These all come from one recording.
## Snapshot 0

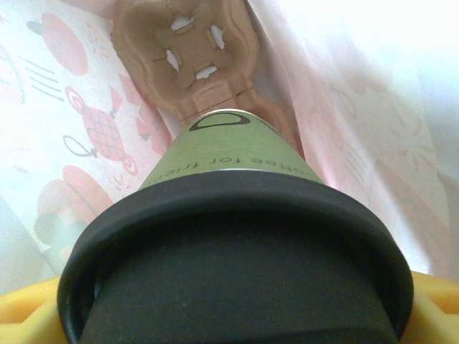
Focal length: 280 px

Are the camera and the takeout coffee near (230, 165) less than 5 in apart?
Yes.

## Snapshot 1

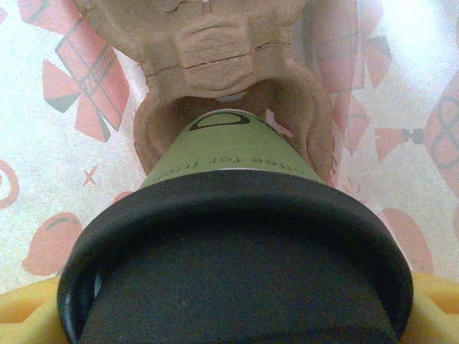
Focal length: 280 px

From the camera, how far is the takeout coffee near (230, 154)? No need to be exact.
3 in.

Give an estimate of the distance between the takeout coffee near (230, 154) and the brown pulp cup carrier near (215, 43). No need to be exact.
3 in.

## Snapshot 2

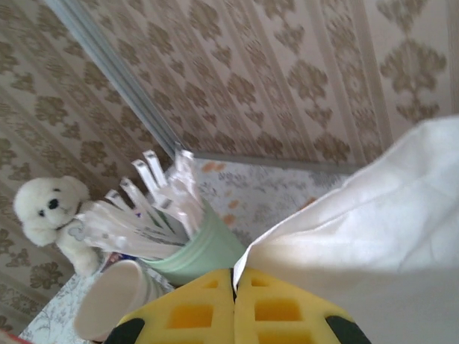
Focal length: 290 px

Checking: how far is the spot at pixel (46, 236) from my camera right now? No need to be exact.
23 in.

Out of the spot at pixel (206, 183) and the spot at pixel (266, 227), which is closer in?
The spot at pixel (266, 227).

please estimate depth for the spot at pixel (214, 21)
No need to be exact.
18 in.

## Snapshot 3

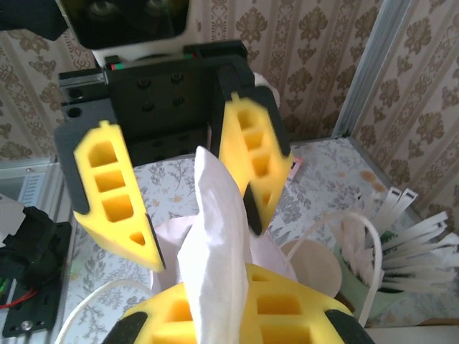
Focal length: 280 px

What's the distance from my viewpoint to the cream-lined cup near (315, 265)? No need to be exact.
14 in.

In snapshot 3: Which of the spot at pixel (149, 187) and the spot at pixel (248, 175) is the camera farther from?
The spot at pixel (149, 187).

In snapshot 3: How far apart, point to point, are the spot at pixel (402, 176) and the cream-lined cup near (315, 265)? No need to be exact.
18 in.

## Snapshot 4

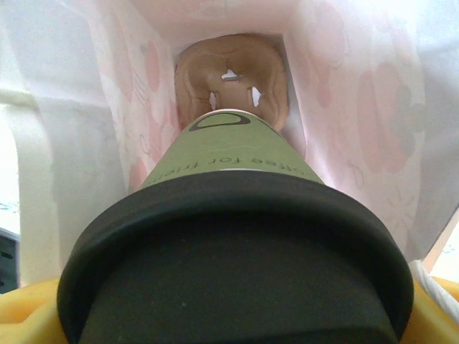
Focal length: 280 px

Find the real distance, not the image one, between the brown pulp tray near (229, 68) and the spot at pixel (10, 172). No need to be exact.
12 in.

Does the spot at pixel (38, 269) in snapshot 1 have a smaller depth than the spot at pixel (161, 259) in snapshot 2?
Yes.

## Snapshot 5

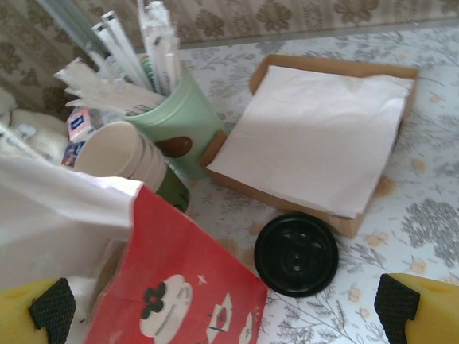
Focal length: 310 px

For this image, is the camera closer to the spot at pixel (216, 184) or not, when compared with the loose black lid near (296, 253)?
No.

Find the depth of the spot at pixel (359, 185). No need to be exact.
13 in.

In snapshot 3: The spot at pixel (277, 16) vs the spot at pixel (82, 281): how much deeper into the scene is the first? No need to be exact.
4 in.

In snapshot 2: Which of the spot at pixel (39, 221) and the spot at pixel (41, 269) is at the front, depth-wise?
The spot at pixel (39, 221).

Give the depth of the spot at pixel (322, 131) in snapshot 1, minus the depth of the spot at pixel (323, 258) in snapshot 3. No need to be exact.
-9 in.

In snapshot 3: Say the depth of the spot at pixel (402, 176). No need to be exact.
27 in.

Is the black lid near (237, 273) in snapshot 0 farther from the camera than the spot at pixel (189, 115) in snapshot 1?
No.

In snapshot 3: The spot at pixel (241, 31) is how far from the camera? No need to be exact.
23 in.

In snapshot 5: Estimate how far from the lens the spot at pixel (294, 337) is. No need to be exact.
13 in.

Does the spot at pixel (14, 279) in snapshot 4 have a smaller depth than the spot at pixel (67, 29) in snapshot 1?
No.

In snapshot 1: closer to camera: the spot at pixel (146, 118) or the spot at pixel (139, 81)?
The spot at pixel (146, 118).

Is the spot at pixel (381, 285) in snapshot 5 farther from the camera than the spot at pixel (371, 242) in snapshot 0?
Yes.

